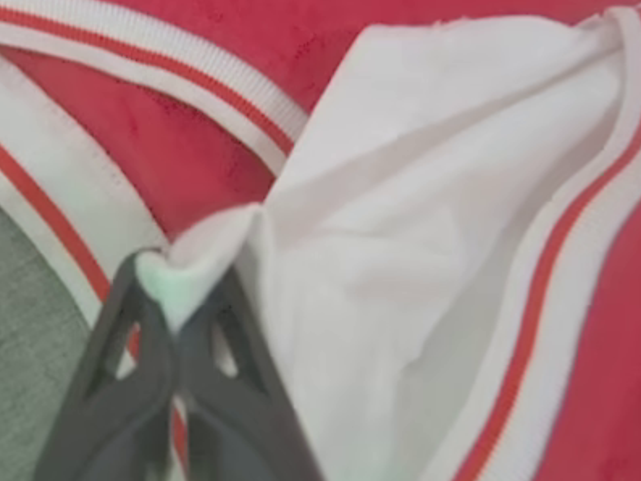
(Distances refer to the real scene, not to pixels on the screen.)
Can you estimate how far the spot at pixel (370, 470) is from the spot at pixel (609, 128)? A rough figure will do. Tell me briefly.
About 9 cm, straight-line.
The spot at pixel (377, 47) from the spot at pixel (99, 147), distance? A rough figure will do. Tell me briefly.
Best guess: 7 cm.
What is the true 3D distance from the spot at pixel (276, 108) to the spot at pixel (565, 117)? A rough figure will do. Tell me briefly.
roughly 6 cm
distance from camera to the spot at pixel (609, 128)? A rough figure will do. Answer in a sentence.
I'd say 19 cm.
